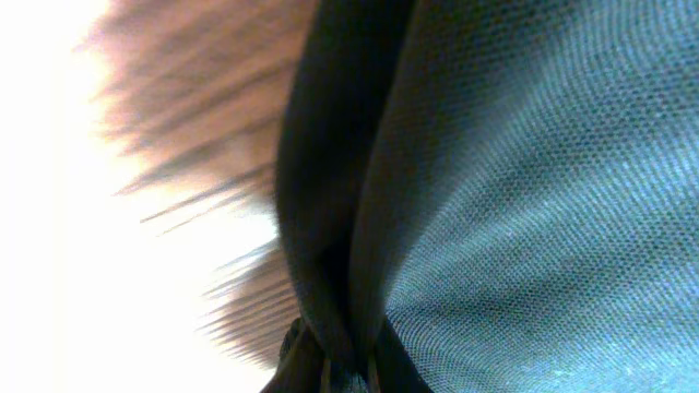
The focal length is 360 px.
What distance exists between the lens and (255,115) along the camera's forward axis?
0.08 m

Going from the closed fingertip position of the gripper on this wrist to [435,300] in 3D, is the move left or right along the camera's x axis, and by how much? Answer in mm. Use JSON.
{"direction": "right", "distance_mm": 27}

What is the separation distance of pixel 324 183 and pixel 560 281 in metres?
0.08

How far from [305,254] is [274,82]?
4.2cm

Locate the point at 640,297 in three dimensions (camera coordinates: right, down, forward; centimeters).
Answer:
(8.7, 3.0, 10.5)

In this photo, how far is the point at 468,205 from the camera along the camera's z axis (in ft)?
0.30

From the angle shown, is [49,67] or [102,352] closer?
[49,67]

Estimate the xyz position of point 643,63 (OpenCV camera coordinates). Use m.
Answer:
(0.063, -0.029, 0.075)

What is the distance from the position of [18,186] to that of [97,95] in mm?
32

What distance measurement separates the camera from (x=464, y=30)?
0.215 ft

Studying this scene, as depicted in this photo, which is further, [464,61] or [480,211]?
[480,211]

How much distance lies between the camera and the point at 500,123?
78 millimetres

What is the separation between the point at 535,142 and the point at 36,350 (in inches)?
6.34

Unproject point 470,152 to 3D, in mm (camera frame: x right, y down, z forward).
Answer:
(27, -10, 80)

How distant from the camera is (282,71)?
7.4 centimetres

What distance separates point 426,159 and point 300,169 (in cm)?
2.9

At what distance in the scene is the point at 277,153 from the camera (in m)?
0.08

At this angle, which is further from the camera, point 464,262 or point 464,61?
point 464,262

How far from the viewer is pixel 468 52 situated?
0.07m

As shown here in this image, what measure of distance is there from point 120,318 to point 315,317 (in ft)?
0.23

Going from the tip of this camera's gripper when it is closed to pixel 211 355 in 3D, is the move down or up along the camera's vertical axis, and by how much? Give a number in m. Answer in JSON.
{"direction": "down", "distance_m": 0.022}

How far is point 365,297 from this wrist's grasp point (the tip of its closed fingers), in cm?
1.3

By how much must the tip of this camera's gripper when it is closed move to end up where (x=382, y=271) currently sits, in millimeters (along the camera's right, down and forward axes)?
(9, -15, -7)

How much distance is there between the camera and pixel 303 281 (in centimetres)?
8.8

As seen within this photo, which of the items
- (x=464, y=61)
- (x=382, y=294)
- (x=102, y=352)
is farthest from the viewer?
(x=102, y=352)

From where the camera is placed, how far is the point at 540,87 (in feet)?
0.25

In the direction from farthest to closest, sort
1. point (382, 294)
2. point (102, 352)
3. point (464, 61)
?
1. point (102, 352)
2. point (382, 294)
3. point (464, 61)
